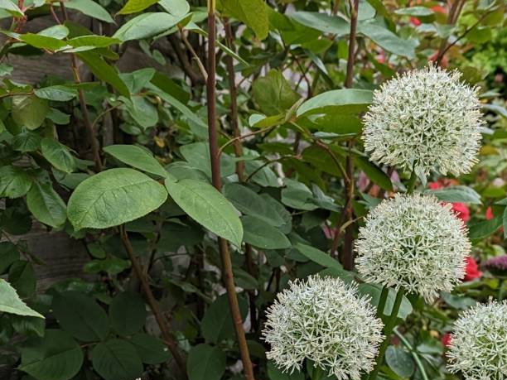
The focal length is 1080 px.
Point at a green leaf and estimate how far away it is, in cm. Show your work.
Location: (113, 199)
Opposite edges: (67, 210), (162, 187)
Size in the image = sqrt((162 - 67)^2 + (210 - 187)^2) = 98 px
Real size ≈ 5.7 cm
Depth = focal length * real size / size in the image = 1080 * 5.7 / 98 = 62.8 cm
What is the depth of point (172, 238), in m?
0.857
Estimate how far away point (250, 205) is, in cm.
82.3
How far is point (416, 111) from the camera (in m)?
0.701
